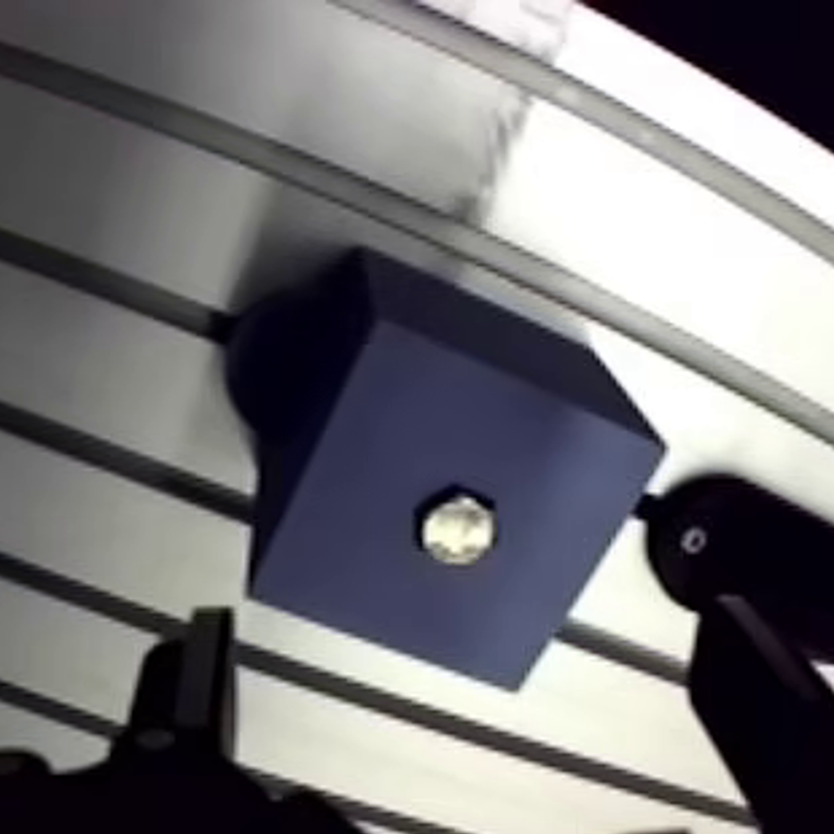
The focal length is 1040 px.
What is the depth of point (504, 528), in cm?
23.4
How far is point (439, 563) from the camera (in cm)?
23.8
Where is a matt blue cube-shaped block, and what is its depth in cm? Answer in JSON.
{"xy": [415, 399], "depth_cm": 22.0}
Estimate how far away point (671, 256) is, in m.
0.271
